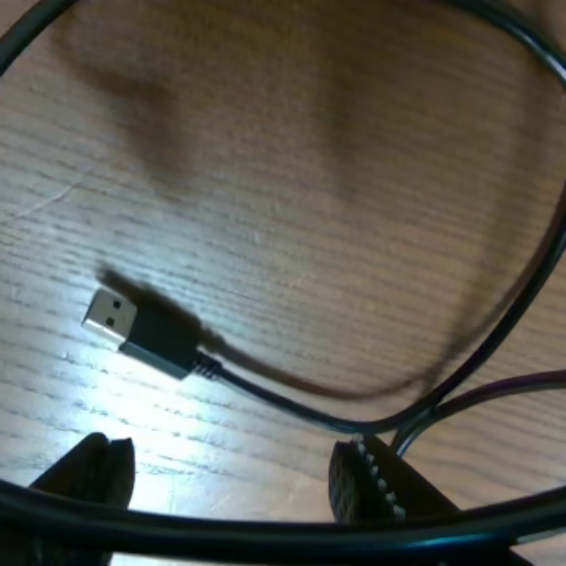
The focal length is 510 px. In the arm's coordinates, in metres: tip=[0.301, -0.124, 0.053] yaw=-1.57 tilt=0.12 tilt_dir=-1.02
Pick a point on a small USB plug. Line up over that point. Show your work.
Small USB plug: at (154, 335)
Where the gripper would land: (208, 315)
Gap right in the image ≈ -0.016 m
Gap up in the image ≈ -0.002 m
Image right, in the arm's axes = (cos(yaw), sin(yaw)) = (cos(-1.57), sin(-1.57)) = (0.001, -1.000)
Image up, in the arm's axes = (-sin(yaw), cos(yaw)) = (1.000, 0.001)
Move = gap right * image right + gap up * image up = -0.016 * (0.001, -1.000) + (-0.002) * (1.000, 0.001) = (-0.002, 0.016) m
Target = tip + move = (0.301, -0.124) + (-0.002, 0.016) = (0.299, -0.108) m
Length of the move = sqrt((-0.002)^2 + 0.016^2) = 0.016 m
Lined up before moving (within 0.02 m)? 0.016 < 0.02, so yes
